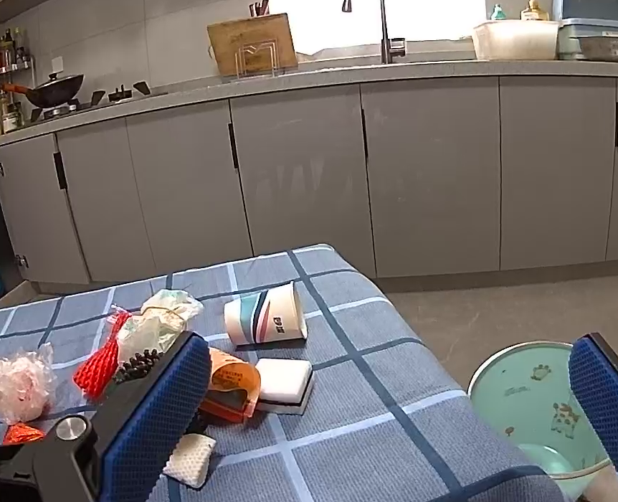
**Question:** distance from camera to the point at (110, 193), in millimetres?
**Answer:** 1604 mm

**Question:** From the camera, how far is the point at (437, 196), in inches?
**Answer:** 53 in

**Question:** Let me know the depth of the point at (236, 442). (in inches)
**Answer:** 15 in

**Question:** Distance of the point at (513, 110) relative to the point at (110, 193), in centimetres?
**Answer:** 148 cm

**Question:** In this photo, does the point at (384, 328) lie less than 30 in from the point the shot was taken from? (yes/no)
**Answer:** yes

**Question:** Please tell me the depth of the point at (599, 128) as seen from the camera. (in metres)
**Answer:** 1.14 m

